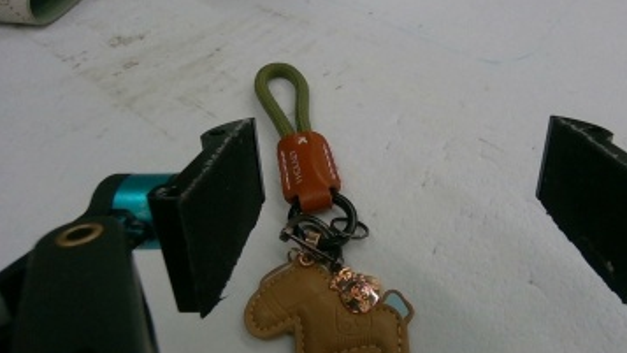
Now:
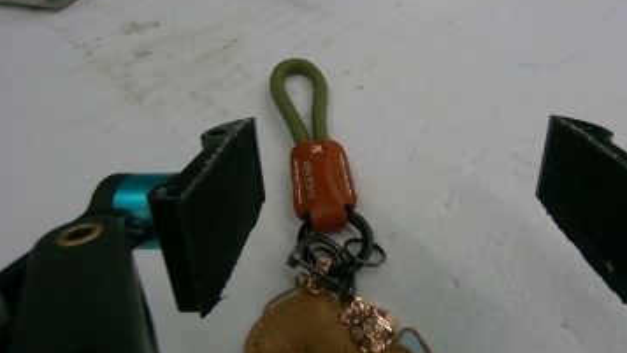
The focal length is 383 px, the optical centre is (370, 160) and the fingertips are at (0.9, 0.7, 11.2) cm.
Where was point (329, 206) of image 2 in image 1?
[315, 189]
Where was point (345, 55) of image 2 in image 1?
[323, 58]
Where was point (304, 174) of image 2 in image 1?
[291, 163]
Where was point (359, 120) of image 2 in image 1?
[339, 115]
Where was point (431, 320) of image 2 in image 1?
[412, 284]
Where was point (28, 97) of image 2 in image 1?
[20, 107]
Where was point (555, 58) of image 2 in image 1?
[516, 55]
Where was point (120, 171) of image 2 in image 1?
[118, 171]
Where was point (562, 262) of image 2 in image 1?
[528, 229]
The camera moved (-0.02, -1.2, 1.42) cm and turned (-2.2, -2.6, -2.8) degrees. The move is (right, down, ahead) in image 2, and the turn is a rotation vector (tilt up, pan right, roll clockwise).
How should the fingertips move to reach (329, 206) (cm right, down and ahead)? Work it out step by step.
In image 1: (315, 189)
Lens distortion: small
With the camera's turn undone = (315, 189) rotated by (2.2, 2.6, 2.8) degrees = (332, 172)
Parallax in y = 172 - 206 = -34 px
Pixels from centre = 172 - 160 = 12 px
Depth = (focal length * move down - pixels from centre * move ahead) / parallax = (383 * (-1.2) - 12 * 1.42) / (-34) = (-459.6 - 17.04) / (-34) = -476.64 / (-34) = 14.0 cm
Right of the camera = (x - centre x) * depth / focal length = (329 - 370) * 14.0 / 383 = -1.5 cm
Down from the camera = (y - centre y) * depth / focal length = (206 - 160) * 14.0 / 383 = 1.7 cm
Offset = (right, down, depth) - fingertips = (-1.5, 1.7, 14.0) - (0.9, 0.7, 11.2) = (-2.4, 1.0, 2.8) cm
Would closing now pinch that exact spot? no
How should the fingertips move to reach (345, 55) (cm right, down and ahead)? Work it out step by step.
In image 1: (323, 58)
Lens distortion: small
With the camera's turn undone = (323, 58) rotated by (2.2, 2.6, 2.8) degrees = (346, 41)
Parallax in y = 41 - 55 = -14 px
Pixels from centre = 41 - 160 = -119 px
Depth = (focal length * move down - pixels from centre * move ahead) / parallax = (383 * (-1.2) - (-119) * 1.42) / (-14) = (-459.6 - (-168.98)) / (-14) = -290.62 / (-14) = 20.8 cm
Right of the camera = (x - centre x) * depth / focal length = (345 - 370) * 20.8 / 383 = -1.4 cm
Down from the camera = (y - centre y) * depth / focal length = (55 - 160) * 20.8 / 383 = -5.7 cm
Offset = (right, down, depth) - fingertips = (-1.4, -5.7, 20.8) - (0.9, 0.7, 11.2) = (-2.3, -6.4, 9.6) cm
Would closing now pinch that exact spot? no
